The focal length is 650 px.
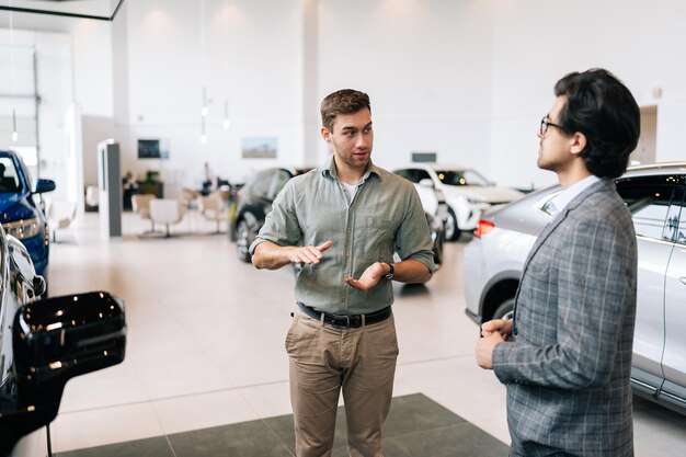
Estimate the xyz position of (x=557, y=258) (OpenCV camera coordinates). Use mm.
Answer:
(474, 65, 1428)

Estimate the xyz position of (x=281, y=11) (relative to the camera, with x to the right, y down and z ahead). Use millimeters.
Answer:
(-2055, -7201, 21438)

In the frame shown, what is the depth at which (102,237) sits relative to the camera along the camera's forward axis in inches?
519

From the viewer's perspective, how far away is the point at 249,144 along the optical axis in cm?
2253

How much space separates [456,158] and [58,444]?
18249mm

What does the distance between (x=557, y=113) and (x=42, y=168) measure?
74.6 feet

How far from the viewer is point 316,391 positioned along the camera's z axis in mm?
2418

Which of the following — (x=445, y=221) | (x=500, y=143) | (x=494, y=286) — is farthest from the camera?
(x=500, y=143)

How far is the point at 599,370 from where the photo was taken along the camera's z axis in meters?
1.37

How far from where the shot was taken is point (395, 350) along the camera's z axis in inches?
98.4

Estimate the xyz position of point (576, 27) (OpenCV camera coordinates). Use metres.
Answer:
(6.02, -5.16, 16.61)

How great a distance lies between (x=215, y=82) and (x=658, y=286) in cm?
2026

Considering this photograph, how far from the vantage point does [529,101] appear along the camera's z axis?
1847 centimetres

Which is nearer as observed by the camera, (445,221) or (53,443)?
(53,443)

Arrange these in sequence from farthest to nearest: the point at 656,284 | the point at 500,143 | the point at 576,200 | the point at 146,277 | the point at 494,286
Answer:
the point at 500,143, the point at 146,277, the point at 494,286, the point at 656,284, the point at 576,200

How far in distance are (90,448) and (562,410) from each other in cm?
279

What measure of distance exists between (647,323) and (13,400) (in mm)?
2998

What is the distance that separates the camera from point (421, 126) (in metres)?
20.7

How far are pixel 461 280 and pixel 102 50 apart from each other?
58.4ft

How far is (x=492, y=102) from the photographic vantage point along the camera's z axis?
2025cm

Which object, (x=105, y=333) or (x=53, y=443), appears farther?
(x=53, y=443)

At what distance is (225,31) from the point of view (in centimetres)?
2177

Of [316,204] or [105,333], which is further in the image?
[316,204]
